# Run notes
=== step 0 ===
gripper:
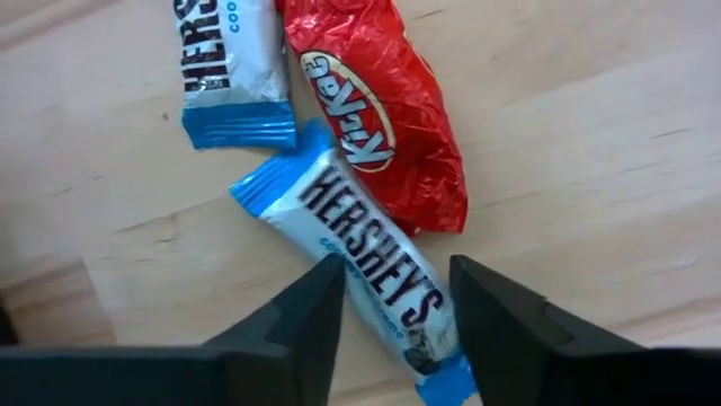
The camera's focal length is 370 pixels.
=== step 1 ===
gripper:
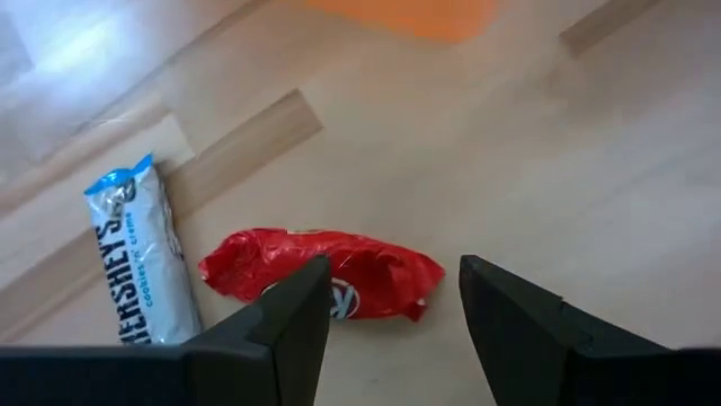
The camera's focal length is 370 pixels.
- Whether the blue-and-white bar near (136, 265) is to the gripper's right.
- Nope
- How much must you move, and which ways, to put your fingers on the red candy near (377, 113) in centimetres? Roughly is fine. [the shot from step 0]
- Left by 1 centimeter, up by 5 centimeters, back by 0 centimeters
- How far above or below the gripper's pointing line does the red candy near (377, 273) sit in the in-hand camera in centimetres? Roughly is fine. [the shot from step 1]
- Down by 1 centimeter
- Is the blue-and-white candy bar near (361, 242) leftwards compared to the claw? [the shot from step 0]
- Yep
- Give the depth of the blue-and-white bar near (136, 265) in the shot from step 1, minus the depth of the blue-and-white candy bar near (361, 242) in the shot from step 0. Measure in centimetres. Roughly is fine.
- 4 centimeters
